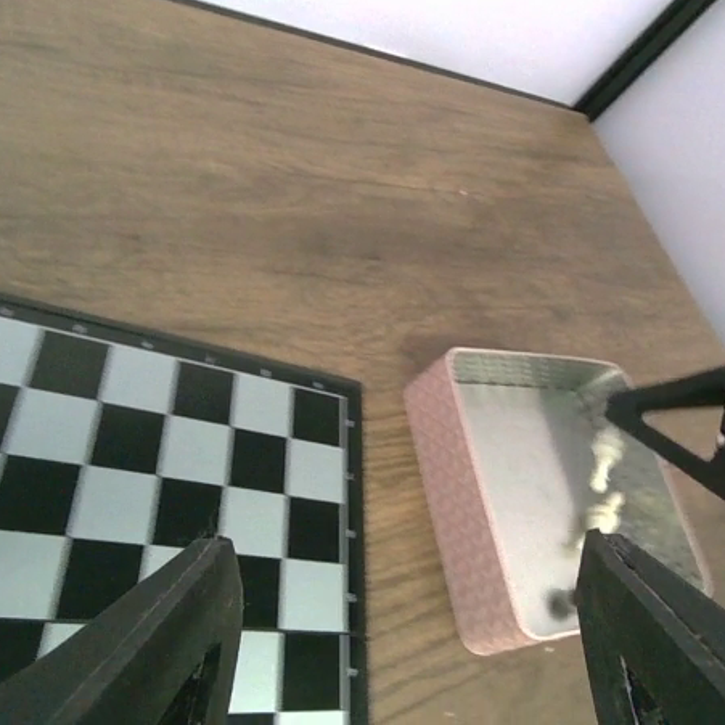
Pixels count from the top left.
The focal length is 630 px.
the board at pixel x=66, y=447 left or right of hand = Left.
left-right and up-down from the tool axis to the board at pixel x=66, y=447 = 150 millimeters to the left, 85 millimeters down.
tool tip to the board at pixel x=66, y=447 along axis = 158 millimeters.
